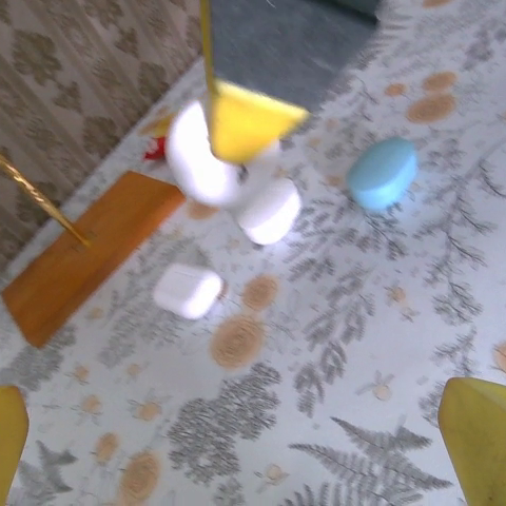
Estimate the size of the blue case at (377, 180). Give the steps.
True span ≈ 5.9 cm
Opposite edges: (360, 206), (405, 139)
Span in the image = √((405 − 360)² + (206 − 139)²) = 81 px
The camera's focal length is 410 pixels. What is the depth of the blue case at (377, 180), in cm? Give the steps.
Depth = focal length × true span ÷ span in the image = 410 × 5.9 ÷ 81 = 29.9 cm
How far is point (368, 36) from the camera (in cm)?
13.0
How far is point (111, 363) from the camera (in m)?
0.334
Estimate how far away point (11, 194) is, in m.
0.551
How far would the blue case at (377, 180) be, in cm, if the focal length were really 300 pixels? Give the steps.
Depth = focal length × true span ÷ span in the image = 300 × 5.9 ÷ 81 = 21.9 cm
